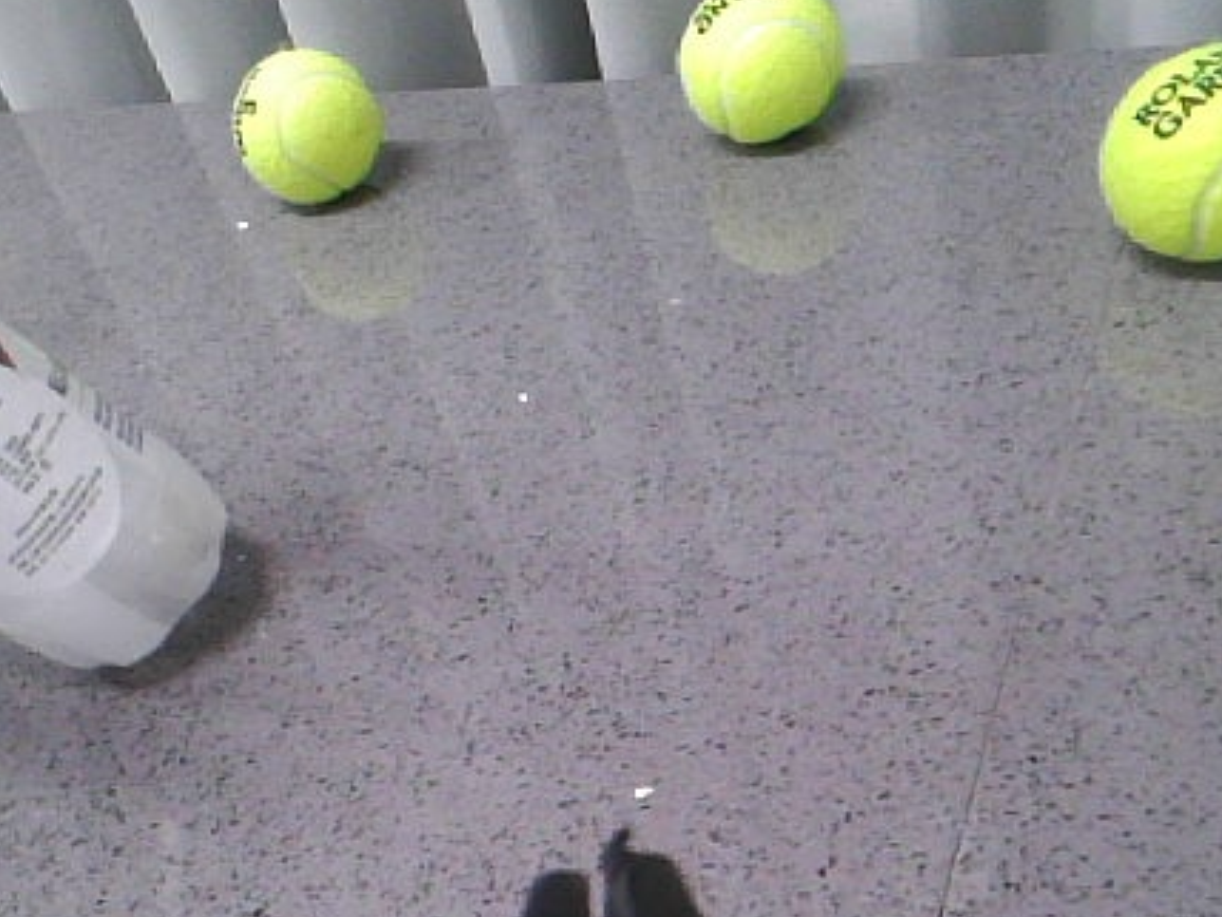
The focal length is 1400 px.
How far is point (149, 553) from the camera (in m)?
0.408
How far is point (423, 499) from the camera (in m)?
0.482
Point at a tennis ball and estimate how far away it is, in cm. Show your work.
Position in the image: (1220, 135)
Endpoints: (1214, 44), (1214, 260)
Size in pixels = 260 - 44 = 216 px
True size ≈ 6.7 cm
Depth = focal length * true size / size in pixels = 1400 * 6.7 / 216 = 43.4 cm
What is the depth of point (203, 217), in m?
0.712
